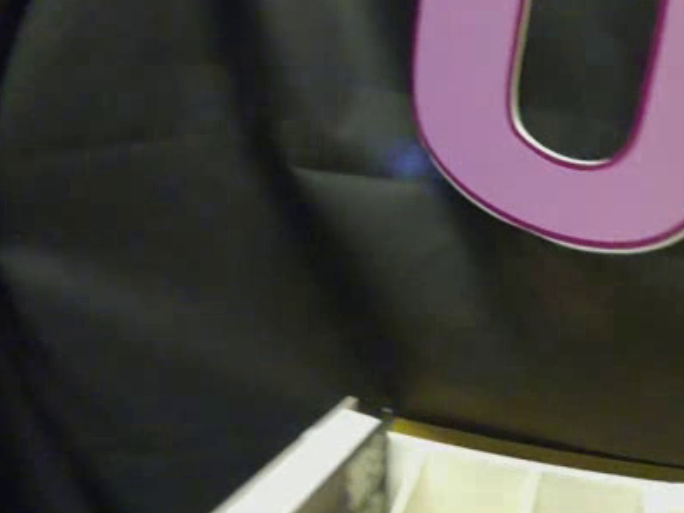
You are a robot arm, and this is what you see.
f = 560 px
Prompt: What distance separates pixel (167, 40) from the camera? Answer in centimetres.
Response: 44.0 centimetres

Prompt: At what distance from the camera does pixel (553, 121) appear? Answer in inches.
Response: 14.3 inches

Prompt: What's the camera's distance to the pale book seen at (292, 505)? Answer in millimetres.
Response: 260 millimetres

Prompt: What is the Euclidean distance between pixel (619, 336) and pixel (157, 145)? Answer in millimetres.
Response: 463 millimetres

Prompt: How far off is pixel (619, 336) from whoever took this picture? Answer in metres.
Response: 0.439 metres

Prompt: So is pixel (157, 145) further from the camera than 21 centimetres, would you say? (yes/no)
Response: yes

